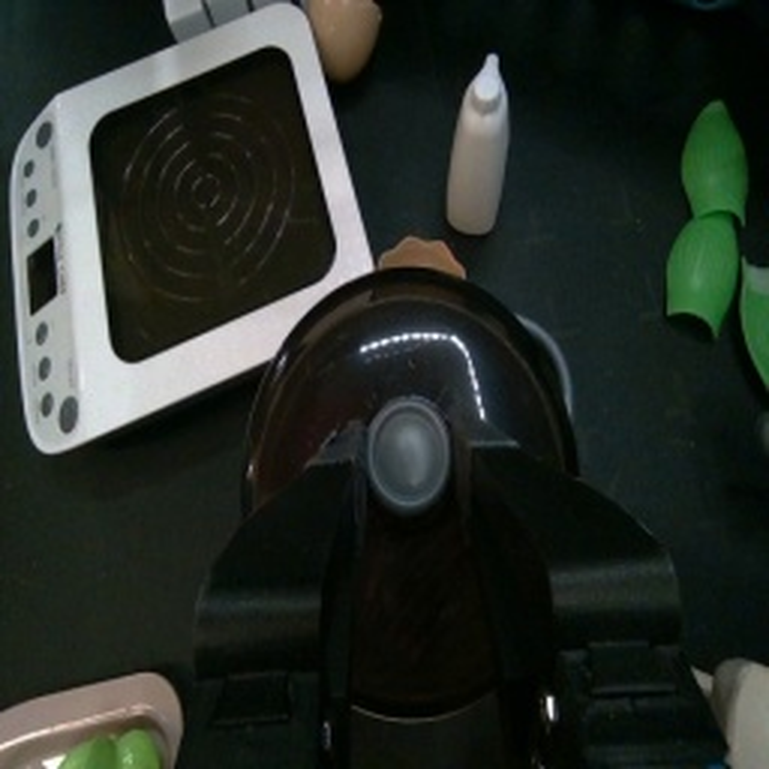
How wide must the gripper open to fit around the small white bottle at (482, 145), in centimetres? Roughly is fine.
about 2 cm
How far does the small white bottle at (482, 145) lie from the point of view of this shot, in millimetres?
about 205 mm
